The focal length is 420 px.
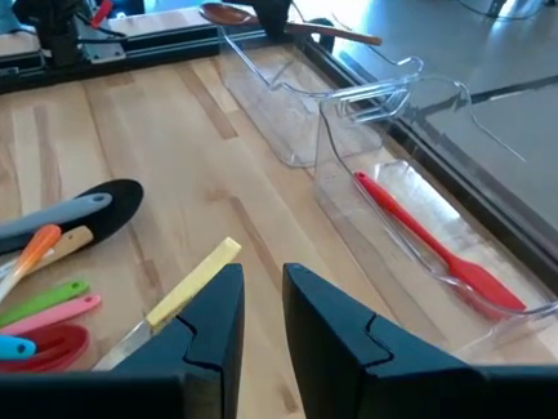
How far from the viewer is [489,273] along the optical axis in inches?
16.60

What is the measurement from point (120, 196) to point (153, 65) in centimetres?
30.8

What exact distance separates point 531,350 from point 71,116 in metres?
0.561

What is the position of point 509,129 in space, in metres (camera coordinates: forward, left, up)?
(2.245, -1.150, 0.401)

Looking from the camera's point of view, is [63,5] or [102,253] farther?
[63,5]

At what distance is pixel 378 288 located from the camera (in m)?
0.401

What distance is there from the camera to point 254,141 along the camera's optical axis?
0.529 m

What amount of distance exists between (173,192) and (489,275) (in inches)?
12.86

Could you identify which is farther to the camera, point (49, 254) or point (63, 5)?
point (63, 5)

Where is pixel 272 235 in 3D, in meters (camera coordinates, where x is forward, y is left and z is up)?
(0.428, 0.008, -0.026)

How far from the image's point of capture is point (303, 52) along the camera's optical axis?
2.319 ft

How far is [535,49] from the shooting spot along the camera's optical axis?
2.905 m

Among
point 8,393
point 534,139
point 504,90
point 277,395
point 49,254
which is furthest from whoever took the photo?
point 504,90

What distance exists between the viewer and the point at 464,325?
38.5cm

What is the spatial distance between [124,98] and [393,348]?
57.6 centimetres

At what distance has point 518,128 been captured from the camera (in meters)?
2.263

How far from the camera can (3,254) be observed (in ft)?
1.166

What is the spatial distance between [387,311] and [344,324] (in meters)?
0.329

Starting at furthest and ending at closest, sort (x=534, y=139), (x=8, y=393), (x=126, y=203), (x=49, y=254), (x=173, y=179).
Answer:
(x=534, y=139) → (x=173, y=179) → (x=126, y=203) → (x=49, y=254) → (x=8, y=393)

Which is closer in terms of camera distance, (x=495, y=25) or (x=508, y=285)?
(x=508, y=285)

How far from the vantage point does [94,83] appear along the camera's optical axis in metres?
0.583

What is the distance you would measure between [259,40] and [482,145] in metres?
1.731

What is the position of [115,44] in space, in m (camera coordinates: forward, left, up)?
(0.611, 0.248, 0.250)
